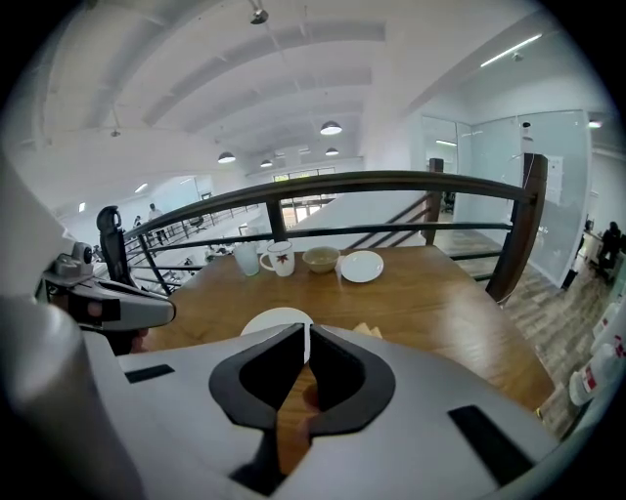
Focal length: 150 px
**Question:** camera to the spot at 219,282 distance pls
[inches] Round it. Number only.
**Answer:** 19

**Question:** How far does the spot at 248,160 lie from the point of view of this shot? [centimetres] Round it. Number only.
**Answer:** 458

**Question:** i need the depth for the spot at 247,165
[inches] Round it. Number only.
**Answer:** 182

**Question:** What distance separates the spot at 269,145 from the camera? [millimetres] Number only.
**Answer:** 4144

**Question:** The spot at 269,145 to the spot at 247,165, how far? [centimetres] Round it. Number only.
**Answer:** 110

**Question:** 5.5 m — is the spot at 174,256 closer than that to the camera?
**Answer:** yes

